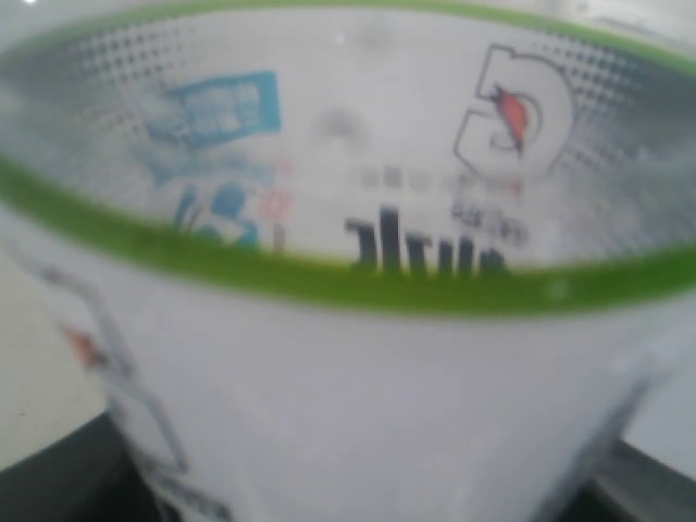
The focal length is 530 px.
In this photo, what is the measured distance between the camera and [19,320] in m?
0.231

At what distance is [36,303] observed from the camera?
23.8cm

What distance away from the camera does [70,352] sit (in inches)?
8.47

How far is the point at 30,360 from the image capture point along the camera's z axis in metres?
0.215
